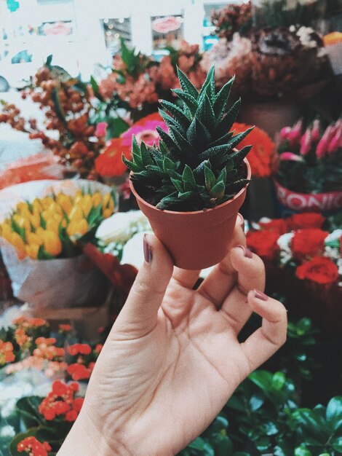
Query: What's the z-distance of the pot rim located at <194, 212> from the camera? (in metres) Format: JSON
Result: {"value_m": 0.325}
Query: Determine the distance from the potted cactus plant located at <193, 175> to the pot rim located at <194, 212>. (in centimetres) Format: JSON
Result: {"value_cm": 1.9}
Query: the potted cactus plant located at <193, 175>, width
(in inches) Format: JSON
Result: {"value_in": 2.4}
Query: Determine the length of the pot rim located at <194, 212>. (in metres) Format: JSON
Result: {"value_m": 0.054}
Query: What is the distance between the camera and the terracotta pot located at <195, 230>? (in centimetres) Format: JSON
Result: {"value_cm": 33.5}
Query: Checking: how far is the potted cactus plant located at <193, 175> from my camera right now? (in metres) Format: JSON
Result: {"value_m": 0.316}
